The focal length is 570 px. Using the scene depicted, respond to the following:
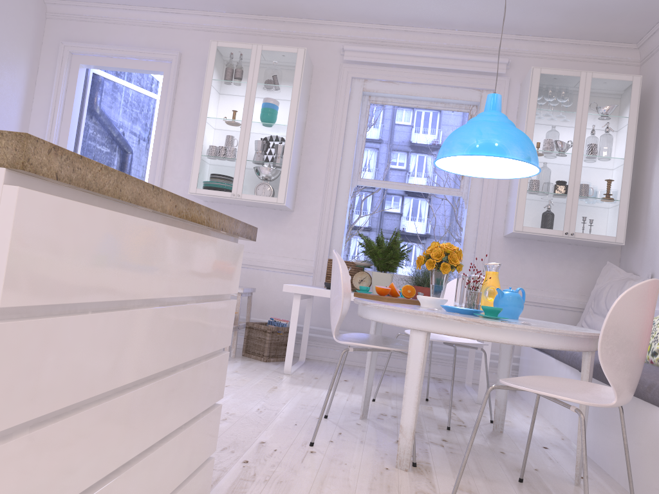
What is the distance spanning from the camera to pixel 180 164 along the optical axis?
514 cm

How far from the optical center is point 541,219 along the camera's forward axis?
172 inches

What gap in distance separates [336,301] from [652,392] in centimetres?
129

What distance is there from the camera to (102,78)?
5.69 meters

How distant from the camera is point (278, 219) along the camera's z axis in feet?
16.4

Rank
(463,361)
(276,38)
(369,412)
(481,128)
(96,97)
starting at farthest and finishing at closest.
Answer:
(96,97)
(276,38)
(463,361)
(369,412)
(481,128)

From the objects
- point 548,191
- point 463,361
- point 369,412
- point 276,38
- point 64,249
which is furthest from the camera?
point 276,38

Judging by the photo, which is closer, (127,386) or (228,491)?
(127,386)

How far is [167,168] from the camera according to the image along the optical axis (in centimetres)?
516

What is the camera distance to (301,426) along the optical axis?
2.68 metres

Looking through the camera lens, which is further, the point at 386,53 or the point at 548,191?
the point at 386,53

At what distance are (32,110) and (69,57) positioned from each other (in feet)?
1.97

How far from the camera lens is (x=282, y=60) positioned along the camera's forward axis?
468 cm

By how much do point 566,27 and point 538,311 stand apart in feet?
7.52

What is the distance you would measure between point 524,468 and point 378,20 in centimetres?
385

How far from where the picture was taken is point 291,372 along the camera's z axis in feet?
13.2

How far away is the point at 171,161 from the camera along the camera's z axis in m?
5.15

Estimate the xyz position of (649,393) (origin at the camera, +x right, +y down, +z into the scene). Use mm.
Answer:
(1241, 568, 2213)

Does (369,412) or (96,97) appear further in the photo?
(96,97)

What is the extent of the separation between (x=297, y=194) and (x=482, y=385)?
225 cm

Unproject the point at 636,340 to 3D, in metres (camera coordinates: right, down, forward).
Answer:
(0.94, 0.29, 1.74)

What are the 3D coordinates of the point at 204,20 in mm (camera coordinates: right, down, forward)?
(-1132, -2062, 5187)

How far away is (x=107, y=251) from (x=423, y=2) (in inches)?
165
